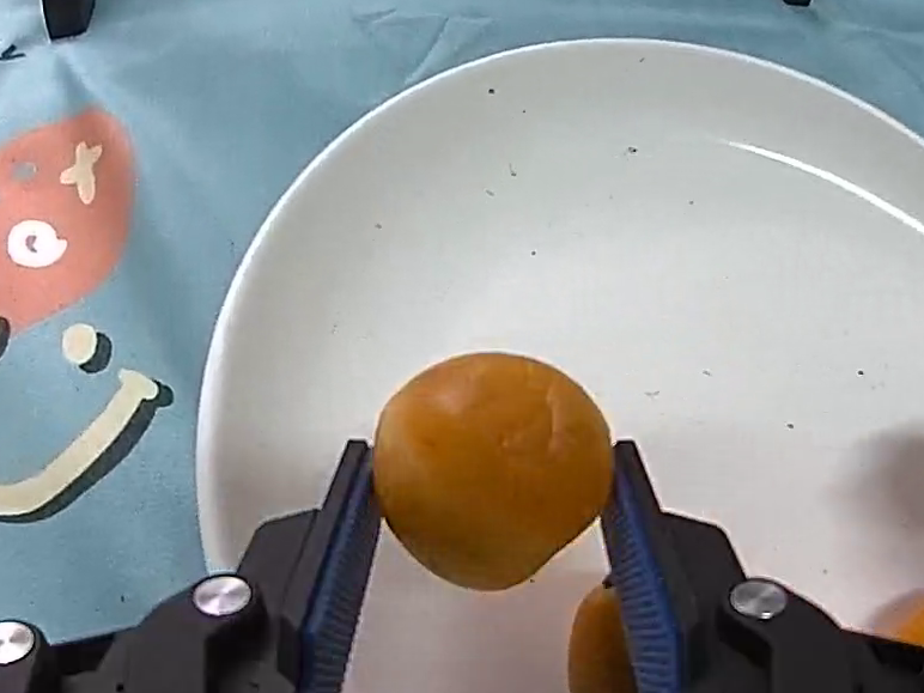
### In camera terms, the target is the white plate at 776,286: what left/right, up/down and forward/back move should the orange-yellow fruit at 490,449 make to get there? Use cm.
right 8.7, then up 2.1, then forward 10.7

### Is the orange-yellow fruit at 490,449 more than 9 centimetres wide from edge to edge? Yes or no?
No.

